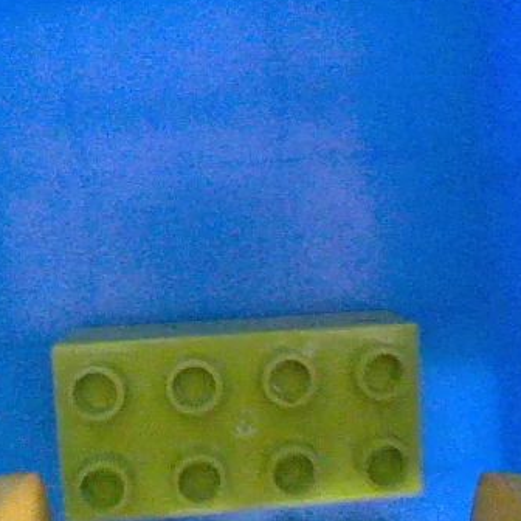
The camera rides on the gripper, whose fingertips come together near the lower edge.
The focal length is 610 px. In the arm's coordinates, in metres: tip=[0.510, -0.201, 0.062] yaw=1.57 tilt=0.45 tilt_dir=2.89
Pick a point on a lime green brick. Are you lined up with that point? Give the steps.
Lime green brick: at (292, 410)
Spot straight below the gripper: (250, 476)
Error right in the picture ≈ 0.007 m
Error up in the picture ≈ 0.012 m
Picture right, in the arm's axes = (cos(yaw), sin(yaw)) = (cos(1.57), sin(1.57)) = (0.001, 1.000)
Picture up, in the arm's axes = (-sin(yaw), cos(yaw)) = (-1.000, 0.001)
Move = error right × picture right + error up × picture up = 0.007 × (0.001, 1.000) + 0.012 × (-1.000, 0.001) = (-0.012, 0.007) m
New position = tip + move = (0.510, -0.201) + (-0.012, 0.007) = (0.498, -0.194) m
Distance to move = √((-0.012)² + 0.007²) = 0.014 m
Lined up (within 0.02 m)? 0.014 < 0.02, so yes
